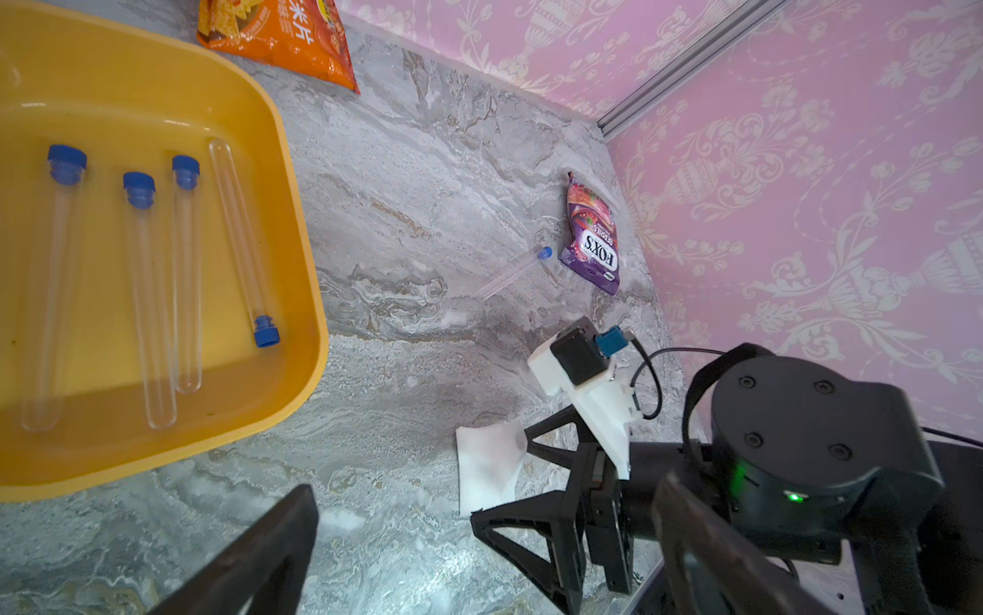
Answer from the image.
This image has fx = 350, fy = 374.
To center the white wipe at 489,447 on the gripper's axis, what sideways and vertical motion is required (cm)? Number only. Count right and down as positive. 0.2, 20.2
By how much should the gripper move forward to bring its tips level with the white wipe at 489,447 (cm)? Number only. 19.7
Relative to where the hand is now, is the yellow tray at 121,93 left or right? left
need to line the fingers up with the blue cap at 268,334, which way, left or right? left
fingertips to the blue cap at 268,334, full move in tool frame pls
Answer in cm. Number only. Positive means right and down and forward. -16.1, 4.5, 15.3
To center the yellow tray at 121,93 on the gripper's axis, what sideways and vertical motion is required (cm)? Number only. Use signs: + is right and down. -25.2, -10.2
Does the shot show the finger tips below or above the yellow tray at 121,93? below
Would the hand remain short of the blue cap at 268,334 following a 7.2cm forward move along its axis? yep
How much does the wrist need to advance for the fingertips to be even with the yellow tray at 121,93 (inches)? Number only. 8.3
